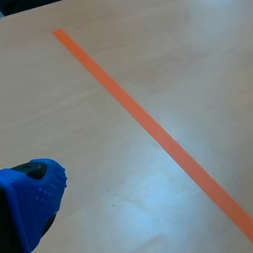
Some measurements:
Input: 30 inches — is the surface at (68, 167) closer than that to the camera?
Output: yes
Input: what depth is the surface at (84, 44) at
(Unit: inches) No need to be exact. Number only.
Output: 21
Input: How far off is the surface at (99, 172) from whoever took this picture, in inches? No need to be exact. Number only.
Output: 15
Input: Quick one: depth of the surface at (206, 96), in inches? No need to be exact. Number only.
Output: 18
